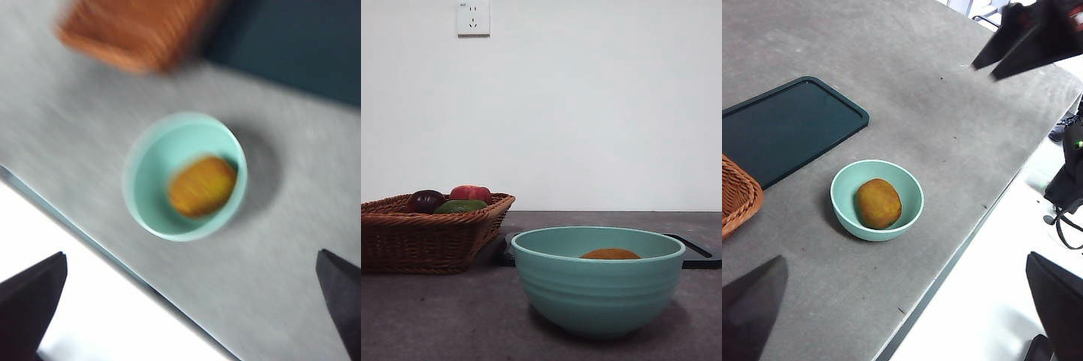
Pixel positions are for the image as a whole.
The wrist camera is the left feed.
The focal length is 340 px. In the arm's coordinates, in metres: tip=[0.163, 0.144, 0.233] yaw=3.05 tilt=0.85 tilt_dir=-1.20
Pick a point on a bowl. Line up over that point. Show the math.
Bowl: at (146, 177)
Spot straight below the gripper: (297, 291)
Gap right in the image ~ -0.129 m
Gap up in the image ~ 0.109 m
Image right, in the arm's axes = (cos(yaw), sin(yaw)) = (cos(3.05), sin(3.05)) = (-0.996, 0.091)
Image up, in the arm's axes = (-sin(yaw), cos(yaw)) = (-0.091, -0.996)
Move = gap right * image right + gap up * image up = -0.129 * (-0.996, 0.091) + 0.109 * (-0.091, -0.996) = (0.119, -0.120) m
Goal = tip + move = (0.163, 0.144) + (0.119, -0.120) = (0.282, 0.024) m
Distance to move = sqrt(0.119**2 + (-0.120)**2) = 0.169 m
Already lined up (within 0.02 m)? 0.169 >= 0.02, so no
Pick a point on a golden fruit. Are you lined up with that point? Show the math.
Golden fruit: at (202, 185)
Spot straight below the gripper: (297, 291)
Gap right in the image ~ -0.065 m
Gap up in the image ~ 0.089 m
Image right, in the arm's axes = (cos(yaw), sin(yaw)) = (cos(3.05), sin(3.05)) = (-0.996, 0.091)
Image up, in the arm's axes = (-sin(yaw), cos(yaw)) = (-0.091, -0.996)
Move = gap right * image right + gap up * image up = -0.065 * (-0.996, 0.091) + 0.089 * (-0.091, -0.996) = (0.057, -0.095) m
Goal = tip + move = (0.163, 0.144) + (0.057, -0.095) = (0.220, 0.049) m
Distance to move = sqrt(0.057**2 + (-0.095)**2) = 0.111 m
Lined up (within 0.02 m)? 0.111 >= 0.02, so no
